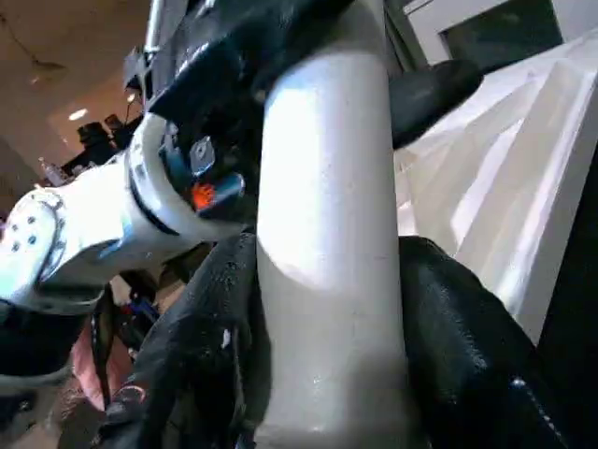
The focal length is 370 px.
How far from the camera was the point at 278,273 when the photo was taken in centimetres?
8.7

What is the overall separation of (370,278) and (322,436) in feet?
0.110

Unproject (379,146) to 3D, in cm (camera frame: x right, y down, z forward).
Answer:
(2.1, -2.1, 9.6)

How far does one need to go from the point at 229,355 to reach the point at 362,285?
0.107 ft

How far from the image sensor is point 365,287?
0.269 ft

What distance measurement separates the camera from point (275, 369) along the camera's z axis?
79 mm

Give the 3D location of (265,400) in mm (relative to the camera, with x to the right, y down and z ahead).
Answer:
(-7, 37, 78)

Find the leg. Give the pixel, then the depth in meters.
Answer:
(327, 263), 0.083 meters

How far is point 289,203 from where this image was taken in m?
0.092

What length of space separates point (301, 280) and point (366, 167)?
0.033 m

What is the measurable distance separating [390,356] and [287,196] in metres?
0.044

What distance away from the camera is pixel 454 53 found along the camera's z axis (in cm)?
76.1

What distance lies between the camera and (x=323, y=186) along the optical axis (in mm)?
90

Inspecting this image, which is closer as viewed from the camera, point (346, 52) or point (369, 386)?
point (369, 386)

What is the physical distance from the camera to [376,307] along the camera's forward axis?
0.267 ft

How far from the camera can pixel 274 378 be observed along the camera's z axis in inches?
3.10
